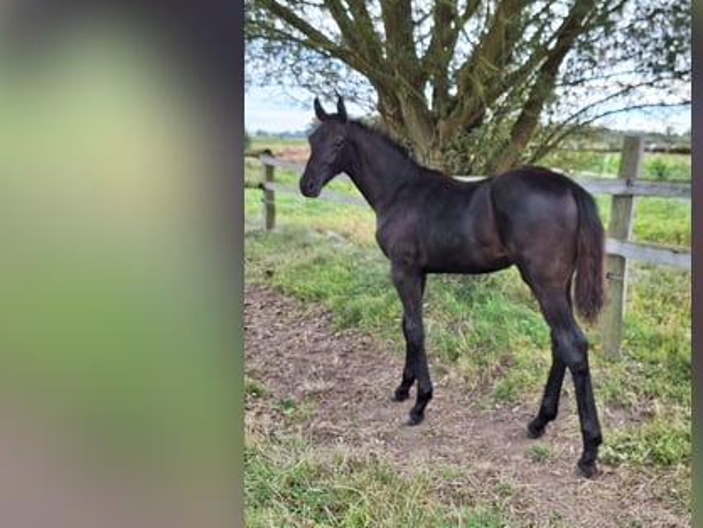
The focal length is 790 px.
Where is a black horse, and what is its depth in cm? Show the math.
Position in the image: (476, 245)
Endpoints: (317, 113), (601, 427)
Size in pixels = √((601 - 317)² + (427 - 113)²) = 423 px
Actual size ≈ 180.0 cm
Depth = focal length · actual size / size in pixels = 790 · 180.0 / 423 = 336.2 cm
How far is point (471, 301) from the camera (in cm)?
397.1
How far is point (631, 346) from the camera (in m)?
3.854
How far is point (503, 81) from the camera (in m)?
3.528
